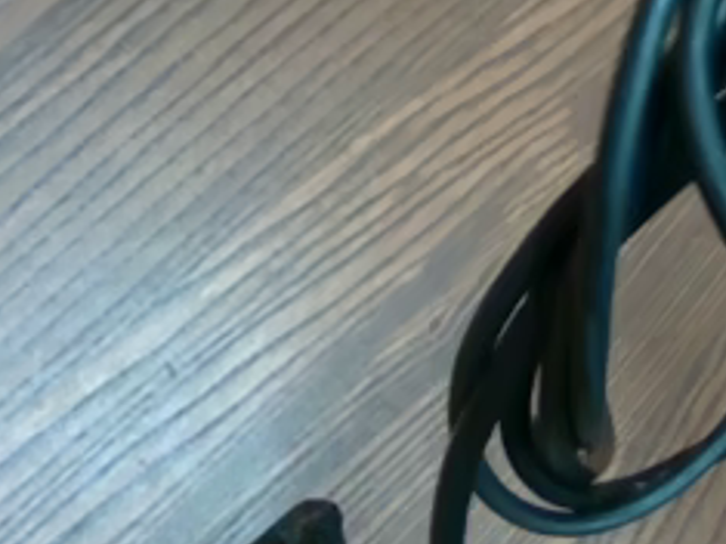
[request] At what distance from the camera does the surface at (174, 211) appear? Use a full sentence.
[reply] The surface at (174, 211) is at a depth of 0.386 metres.
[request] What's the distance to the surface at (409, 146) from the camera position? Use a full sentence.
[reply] The distance from the camera to the surface at (409, 146) is 0.412 metres.
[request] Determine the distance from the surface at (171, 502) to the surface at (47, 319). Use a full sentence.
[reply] The surface at (171, 502) and the surface at (47, 319) sit about 0.074 metres from each other.
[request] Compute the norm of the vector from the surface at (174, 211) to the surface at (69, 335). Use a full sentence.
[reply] The estimated distance from the surface at (69, 335) to the surface at (174, 211) is 0.055 metres.
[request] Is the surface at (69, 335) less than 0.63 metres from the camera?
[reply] yes
